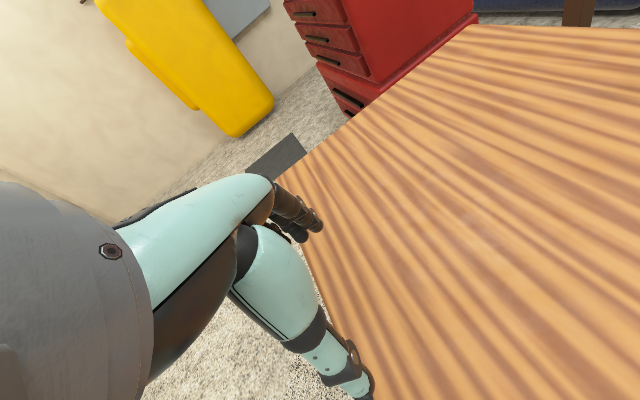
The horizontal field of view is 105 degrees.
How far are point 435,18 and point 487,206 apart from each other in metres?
1.138

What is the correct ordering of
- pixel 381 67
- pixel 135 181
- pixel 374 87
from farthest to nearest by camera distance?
pixel 135 181 > pixel 374 87 > pixel 381 67

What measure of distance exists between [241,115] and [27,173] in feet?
9.431

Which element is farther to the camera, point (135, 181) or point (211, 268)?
point (135, 181)

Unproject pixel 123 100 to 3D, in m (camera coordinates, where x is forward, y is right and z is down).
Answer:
(3.126, -2.492, -1.262)

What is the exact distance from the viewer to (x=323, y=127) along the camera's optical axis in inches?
98.03

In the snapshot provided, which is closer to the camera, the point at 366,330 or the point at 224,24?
the point at 366,330

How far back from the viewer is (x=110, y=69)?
114.95 inches

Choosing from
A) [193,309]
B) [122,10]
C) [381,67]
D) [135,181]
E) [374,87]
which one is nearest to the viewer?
[193,309]

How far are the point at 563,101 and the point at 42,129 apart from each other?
15.257 ft

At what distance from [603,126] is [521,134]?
0.302 ft

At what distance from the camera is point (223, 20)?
115.63 inches

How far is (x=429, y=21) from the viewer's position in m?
1.109

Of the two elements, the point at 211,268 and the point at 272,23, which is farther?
the point at 272,23

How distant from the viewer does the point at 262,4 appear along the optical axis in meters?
2.981

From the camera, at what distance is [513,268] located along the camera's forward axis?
316 mm

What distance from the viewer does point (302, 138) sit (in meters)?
2.584

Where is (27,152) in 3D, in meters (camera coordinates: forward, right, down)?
(3.082, -3.658, -0.594)

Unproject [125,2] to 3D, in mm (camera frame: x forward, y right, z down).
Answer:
(2309, -1822, -1850)

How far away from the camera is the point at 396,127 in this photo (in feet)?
1.941

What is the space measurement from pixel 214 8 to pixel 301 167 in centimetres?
323.4

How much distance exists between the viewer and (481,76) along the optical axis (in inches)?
21.36

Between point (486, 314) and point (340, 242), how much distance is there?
0.818 feet
